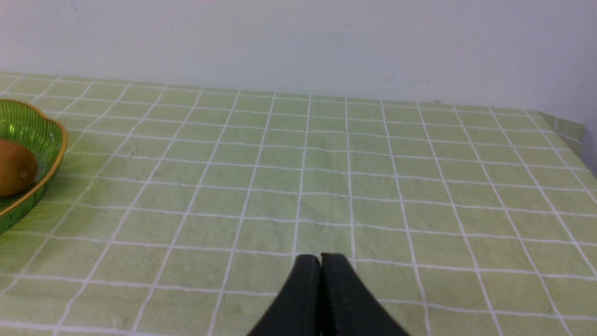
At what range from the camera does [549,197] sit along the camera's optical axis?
408 millimetres

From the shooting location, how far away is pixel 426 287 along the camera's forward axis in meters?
0.309

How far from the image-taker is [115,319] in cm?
27.7

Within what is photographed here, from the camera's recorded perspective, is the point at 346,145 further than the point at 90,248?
Yes

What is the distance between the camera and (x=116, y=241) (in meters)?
0.335

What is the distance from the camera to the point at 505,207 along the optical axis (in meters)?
0.392

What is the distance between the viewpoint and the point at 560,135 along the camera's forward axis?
560mm

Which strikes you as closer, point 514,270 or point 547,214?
point 514,270

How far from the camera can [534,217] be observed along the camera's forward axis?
15.05 inches

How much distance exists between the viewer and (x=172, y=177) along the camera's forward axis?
0.409 metres

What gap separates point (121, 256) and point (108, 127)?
0.214 m

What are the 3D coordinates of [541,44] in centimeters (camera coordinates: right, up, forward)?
(27.9, 15.7, 50.8)

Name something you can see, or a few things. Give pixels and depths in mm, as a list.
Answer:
- brown kiwi (16, 168): 353 mm

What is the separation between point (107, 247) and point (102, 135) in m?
0.183

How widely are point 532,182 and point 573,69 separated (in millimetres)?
200

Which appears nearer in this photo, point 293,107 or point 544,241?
point 544,241

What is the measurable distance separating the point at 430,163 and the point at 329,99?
179mm

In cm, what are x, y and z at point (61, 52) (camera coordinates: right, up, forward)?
(-31.3, 15.7, 54.1)
